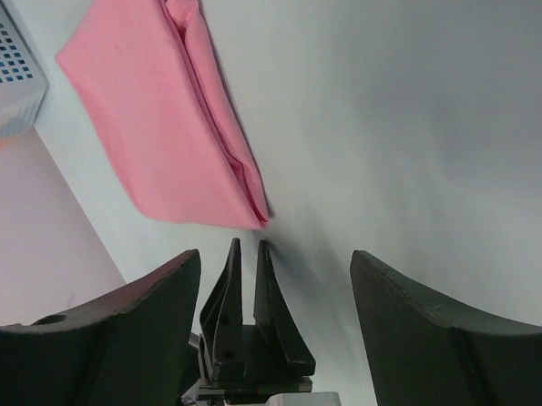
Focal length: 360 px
How far back is the shirt at pixel (199, 164) relative to the surface at (377, 20), as seen by the camera?
Answer:
approximately 0.131 meters
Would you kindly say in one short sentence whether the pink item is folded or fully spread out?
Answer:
The pink item is folded.
What's the distance to the surface at (185, 282) from the camera position?
Answer:
approximately 0.119 meters
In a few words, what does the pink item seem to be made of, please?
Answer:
Soft fabric
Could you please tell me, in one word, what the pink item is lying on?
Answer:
Table
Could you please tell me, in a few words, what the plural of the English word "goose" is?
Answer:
The plural is "geese"
